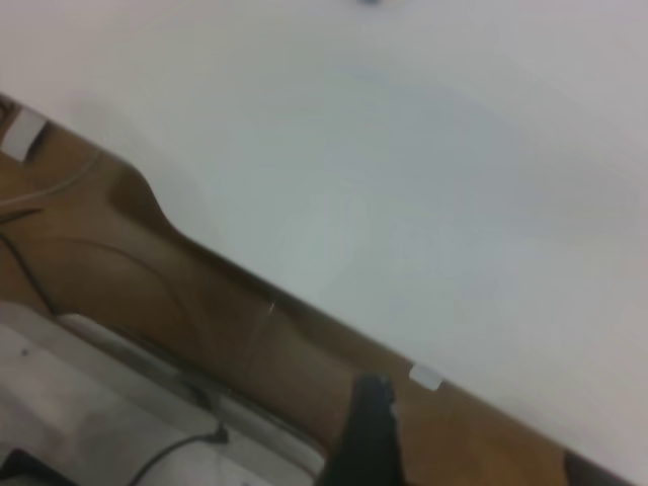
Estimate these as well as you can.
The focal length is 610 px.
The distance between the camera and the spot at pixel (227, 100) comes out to 427 millimeters.
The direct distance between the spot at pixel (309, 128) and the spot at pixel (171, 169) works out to 98 millimeters.
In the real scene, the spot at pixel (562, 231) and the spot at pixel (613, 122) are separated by 81 millimeters, point to point.
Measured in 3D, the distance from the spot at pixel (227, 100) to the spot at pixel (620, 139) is 262 millimeters.
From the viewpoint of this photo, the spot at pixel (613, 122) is 408 millimeters away.
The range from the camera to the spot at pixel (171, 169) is 421 millimeters.
